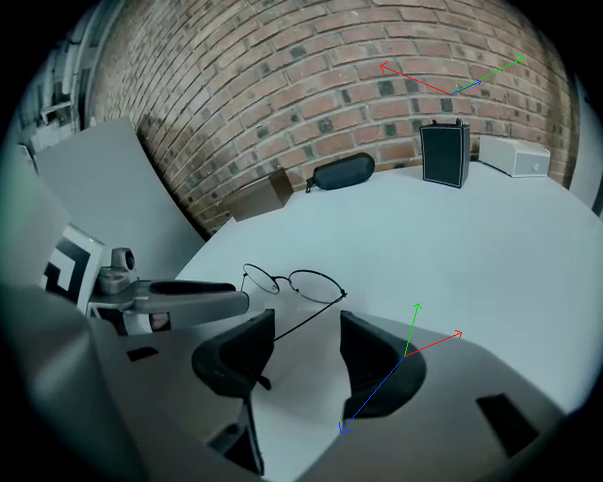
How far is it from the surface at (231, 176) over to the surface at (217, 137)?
I get 6.1in.

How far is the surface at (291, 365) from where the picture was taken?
It's about 4.4in away.

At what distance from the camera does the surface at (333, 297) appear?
5.9in.

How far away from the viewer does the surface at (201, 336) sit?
6.5in, roughly.

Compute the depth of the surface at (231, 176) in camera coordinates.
Roughly 19.5in.

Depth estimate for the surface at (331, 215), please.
11.0in.

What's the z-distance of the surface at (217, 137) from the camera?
The depth is 15.6in.

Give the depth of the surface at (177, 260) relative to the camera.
Somewhere near 21.3in.

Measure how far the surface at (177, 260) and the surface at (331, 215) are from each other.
Best guess: 28.5in.

